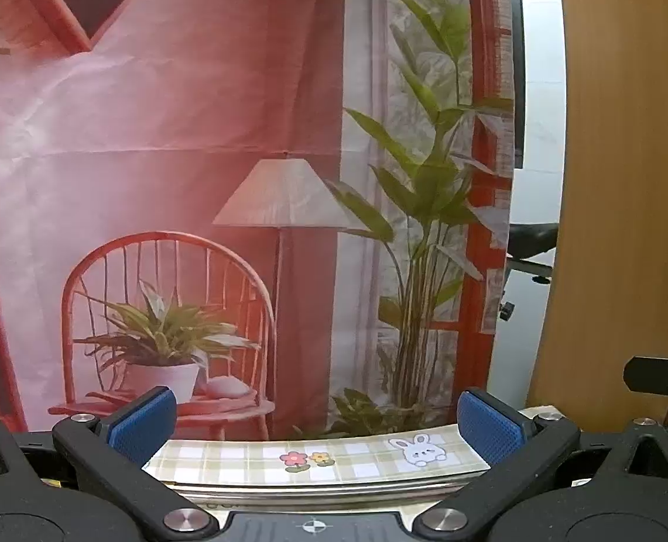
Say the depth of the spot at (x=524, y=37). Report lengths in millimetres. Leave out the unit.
1210

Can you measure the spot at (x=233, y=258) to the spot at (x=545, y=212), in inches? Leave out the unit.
35.4

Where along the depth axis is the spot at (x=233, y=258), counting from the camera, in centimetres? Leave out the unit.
75.2

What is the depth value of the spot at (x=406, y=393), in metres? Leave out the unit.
0.905

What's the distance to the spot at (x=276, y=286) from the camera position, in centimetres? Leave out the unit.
78.5

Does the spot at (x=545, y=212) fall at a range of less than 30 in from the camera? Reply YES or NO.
NO.

